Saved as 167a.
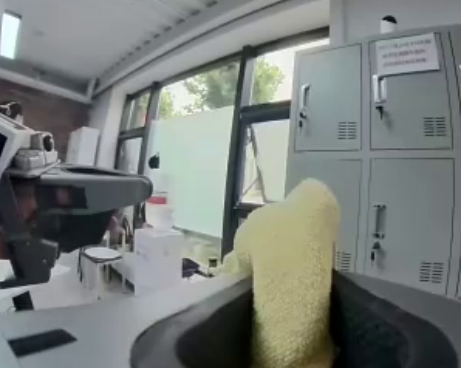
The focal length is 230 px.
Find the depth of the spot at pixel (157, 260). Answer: 6.0 ft.
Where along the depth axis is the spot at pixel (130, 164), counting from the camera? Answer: 12.3 ft.
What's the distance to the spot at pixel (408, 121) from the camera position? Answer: 1.9 ft.
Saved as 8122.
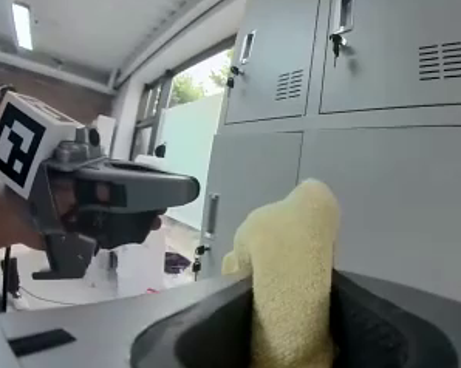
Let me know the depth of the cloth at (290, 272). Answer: 0.3 ft.
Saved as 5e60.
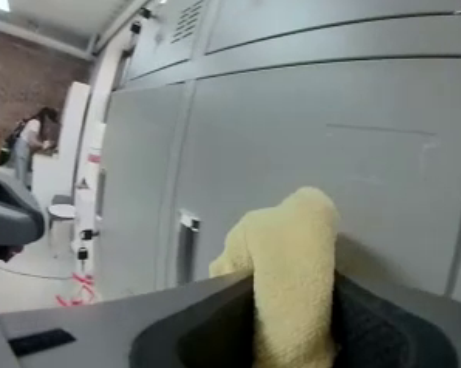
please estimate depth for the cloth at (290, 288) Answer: 0.3 ft.
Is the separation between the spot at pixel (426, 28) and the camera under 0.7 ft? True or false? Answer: True.
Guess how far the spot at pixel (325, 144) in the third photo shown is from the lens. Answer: 0.5 ft.
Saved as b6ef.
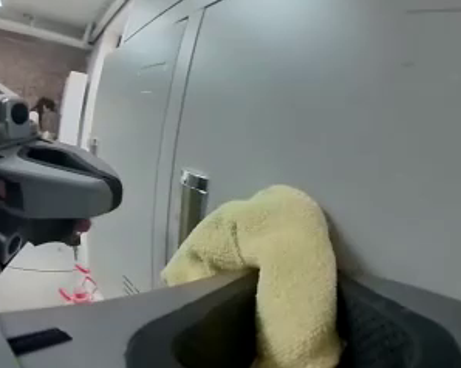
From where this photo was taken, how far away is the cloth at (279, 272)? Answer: 0.3 ft.
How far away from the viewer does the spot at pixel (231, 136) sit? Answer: 0.5 ft.
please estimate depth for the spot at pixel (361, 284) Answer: 0.3 ft.
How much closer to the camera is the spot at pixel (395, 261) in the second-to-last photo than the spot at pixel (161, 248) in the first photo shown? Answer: 5.8 ft.
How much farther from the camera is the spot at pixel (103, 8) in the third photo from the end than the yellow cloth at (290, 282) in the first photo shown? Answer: 7.4 ft.
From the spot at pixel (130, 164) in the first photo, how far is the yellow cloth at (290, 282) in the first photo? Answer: 13.1 ft.
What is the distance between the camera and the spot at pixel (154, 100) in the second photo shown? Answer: 12.4 ft.
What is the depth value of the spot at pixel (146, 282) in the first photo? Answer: 6.2 ft.
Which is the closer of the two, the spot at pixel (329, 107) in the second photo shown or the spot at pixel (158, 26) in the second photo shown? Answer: The spot at pixel (329, 107) in the second photo shown.
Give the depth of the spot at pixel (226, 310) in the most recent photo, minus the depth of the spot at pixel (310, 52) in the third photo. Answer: -0.2 ft.
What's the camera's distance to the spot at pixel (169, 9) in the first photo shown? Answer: 7.0 ft.
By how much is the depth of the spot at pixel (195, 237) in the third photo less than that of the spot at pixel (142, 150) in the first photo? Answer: 10.2 ft.
